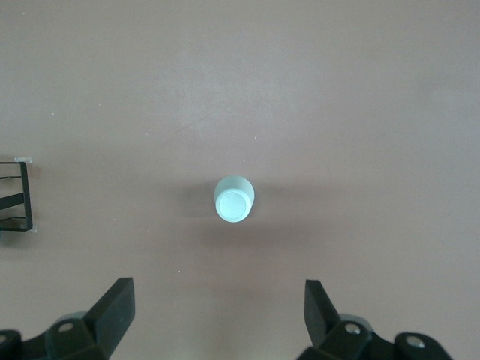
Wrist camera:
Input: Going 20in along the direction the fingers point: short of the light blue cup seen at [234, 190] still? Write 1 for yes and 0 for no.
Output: 0
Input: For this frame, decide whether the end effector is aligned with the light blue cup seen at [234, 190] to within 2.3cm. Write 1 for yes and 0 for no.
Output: 1
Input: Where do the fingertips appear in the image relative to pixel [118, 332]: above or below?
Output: above
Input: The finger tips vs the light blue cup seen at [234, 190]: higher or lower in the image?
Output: lower
